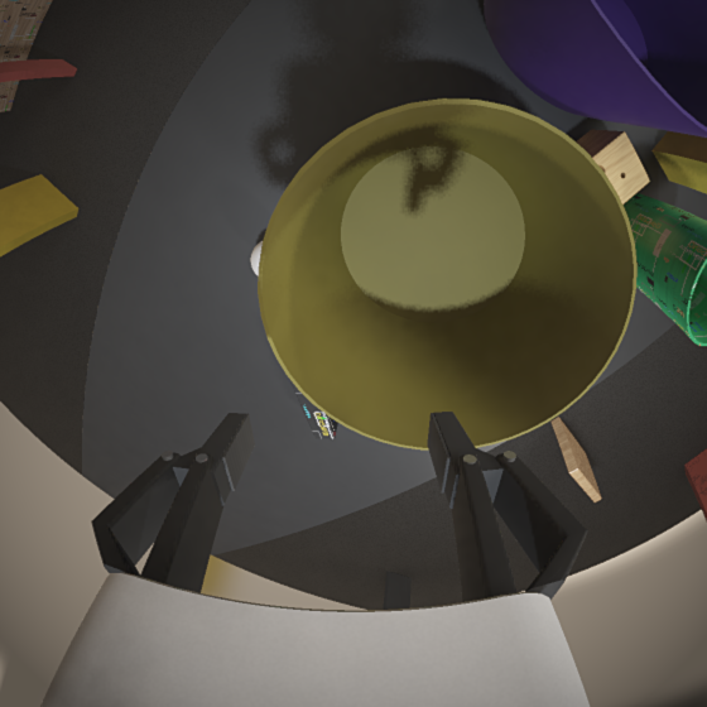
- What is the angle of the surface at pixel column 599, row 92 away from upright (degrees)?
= 2
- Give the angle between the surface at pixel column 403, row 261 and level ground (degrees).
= 0
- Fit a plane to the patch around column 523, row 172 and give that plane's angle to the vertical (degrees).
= 14
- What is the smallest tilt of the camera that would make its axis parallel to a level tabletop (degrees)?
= 53
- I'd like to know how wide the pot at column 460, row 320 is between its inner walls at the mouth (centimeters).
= 21.1
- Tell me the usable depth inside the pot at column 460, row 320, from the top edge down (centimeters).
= 14.3
